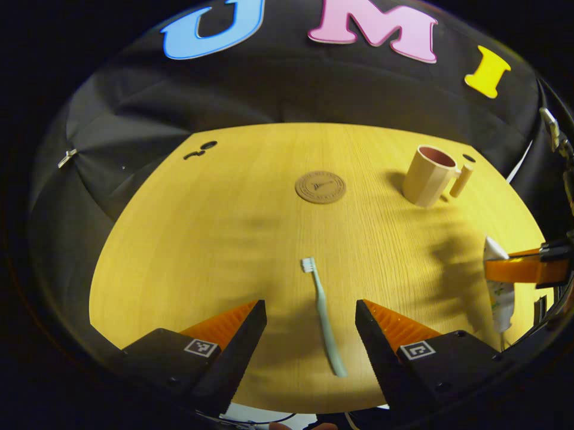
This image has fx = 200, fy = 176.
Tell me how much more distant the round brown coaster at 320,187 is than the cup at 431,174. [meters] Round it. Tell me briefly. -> 0.12 m farther.
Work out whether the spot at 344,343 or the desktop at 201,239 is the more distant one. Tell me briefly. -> The desktop at 201,239 lies farther out.
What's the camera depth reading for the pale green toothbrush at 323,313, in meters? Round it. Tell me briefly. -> It's roughly 0.20 m from the lens.
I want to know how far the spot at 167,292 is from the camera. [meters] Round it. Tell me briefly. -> Its depth is about 0.24 m.
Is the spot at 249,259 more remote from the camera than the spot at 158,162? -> no
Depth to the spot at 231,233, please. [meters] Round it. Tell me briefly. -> The camera is 0.31 m from the spot at 231,233.
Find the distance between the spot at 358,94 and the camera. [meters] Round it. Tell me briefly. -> 0.43 m from the camera.
